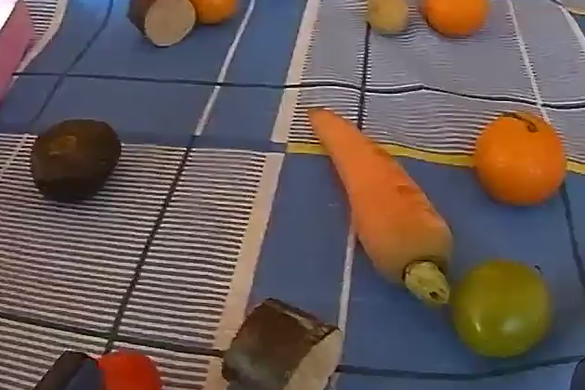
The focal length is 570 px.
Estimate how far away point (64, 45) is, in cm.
32.3
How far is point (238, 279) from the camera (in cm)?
20.6
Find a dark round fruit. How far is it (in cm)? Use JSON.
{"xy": [72, 155], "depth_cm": 22.5}
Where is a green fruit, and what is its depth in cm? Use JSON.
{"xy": [500, 302], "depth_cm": 17.1}
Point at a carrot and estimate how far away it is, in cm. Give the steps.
Position in the image: (403, 235)
Opposite edges: (352, 225), (411, 181)
Size in the image = sqrt((411 - 352)^2 + (225 - 181)^2) = 74 px
Actual size ≈ 2.7 cm
Depth = focal length * actual size / size in the image = 570 * 2.7 / 74 = 20.8 cm
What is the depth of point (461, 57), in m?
0.31
